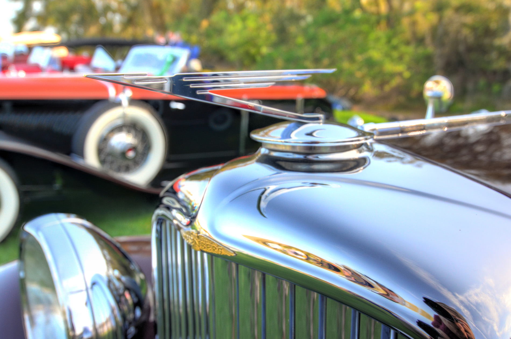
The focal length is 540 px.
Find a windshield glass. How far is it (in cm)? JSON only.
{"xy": [155, 60], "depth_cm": 426.3}
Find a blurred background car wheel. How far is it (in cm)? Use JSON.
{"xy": [122, 140], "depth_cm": 409.3}
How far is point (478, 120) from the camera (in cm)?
193.1
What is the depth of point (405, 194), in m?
1.275
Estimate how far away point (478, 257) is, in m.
1.130
